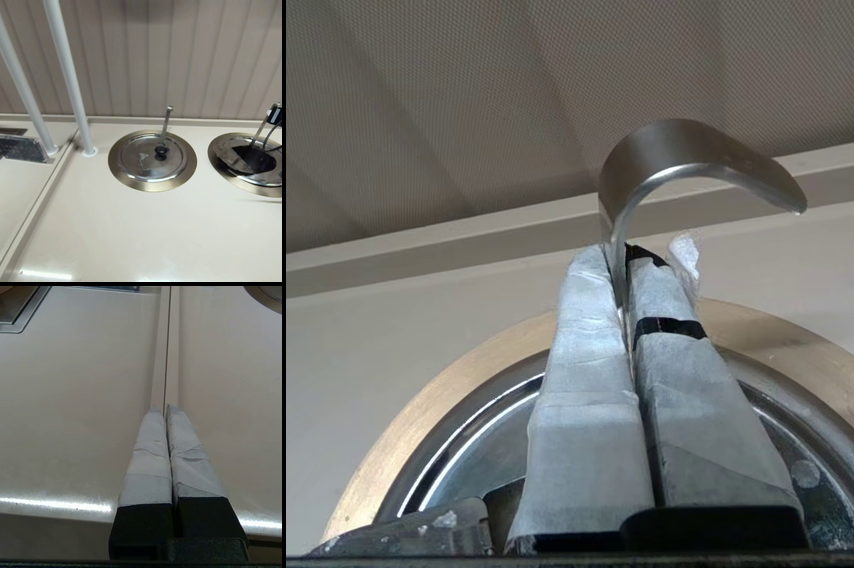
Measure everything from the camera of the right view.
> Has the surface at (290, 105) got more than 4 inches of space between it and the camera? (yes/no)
Yes.
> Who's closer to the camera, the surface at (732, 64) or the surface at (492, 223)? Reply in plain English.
The surface at (732, 64) is closer to the camera.
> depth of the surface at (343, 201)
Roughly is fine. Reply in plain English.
I'd say 11 inches.
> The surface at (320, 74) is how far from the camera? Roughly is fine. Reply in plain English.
Around 9 inches.
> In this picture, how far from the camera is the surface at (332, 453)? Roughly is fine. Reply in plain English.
That's 11 inches.
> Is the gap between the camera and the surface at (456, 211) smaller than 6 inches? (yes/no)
No.
